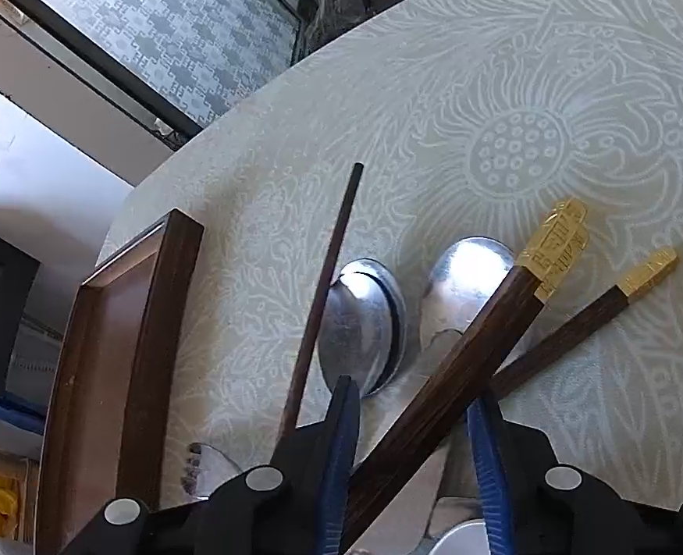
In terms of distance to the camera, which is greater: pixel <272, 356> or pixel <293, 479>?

pixel <272, 356>

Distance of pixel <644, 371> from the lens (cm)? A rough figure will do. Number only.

12

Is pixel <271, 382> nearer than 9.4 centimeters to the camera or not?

No

